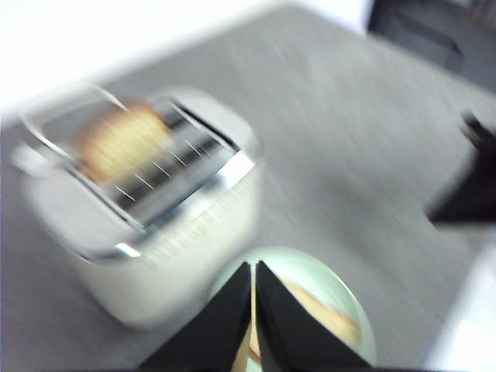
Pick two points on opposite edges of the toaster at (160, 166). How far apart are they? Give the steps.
Real span ≈ 25.1 cm
Opposite edges: (57, 241), (235, 113)
Span in the image = √((235 − 57)² + (241 − 113)²) = 219 px
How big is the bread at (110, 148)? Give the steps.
Real span ≈ 10.2 cm
Opposite edges: (81, 168), (159, 116)
Span in the image = √((159 − 81)² + (168 − 116)²) = 94 px
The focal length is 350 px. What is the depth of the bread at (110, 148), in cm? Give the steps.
Distance from the camera = focal length × real span / span in the image = 350 × 10.2 / 94 = 38.0 cm
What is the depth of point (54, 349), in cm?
43.1
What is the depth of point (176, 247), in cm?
38.8
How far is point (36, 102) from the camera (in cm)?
70.9
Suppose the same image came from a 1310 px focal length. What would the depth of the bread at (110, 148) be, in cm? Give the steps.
Distance from the camera = focal length × real span / span in the image = 1310 × 10.2 / 94 = 142.1 cm
